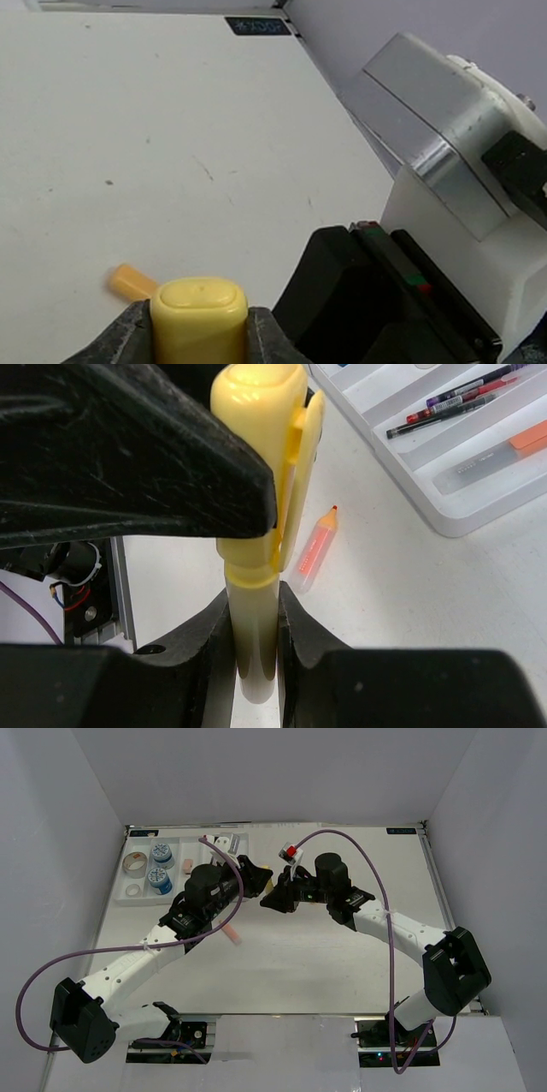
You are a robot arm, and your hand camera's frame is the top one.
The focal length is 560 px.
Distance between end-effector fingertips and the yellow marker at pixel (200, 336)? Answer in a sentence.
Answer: The distance separating the yellow marker at pixel (200, 336) from the fingertips is 0.019 metres.
